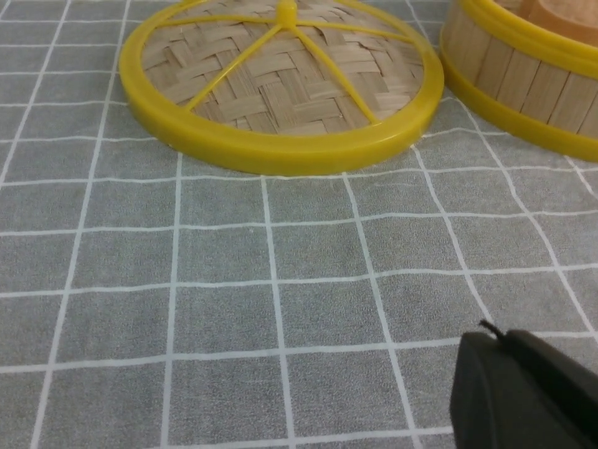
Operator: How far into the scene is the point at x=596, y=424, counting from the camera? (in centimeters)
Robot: 8.7
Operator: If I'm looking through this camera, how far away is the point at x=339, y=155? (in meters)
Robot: 0.316
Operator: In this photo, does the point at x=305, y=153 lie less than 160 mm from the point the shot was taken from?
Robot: No.
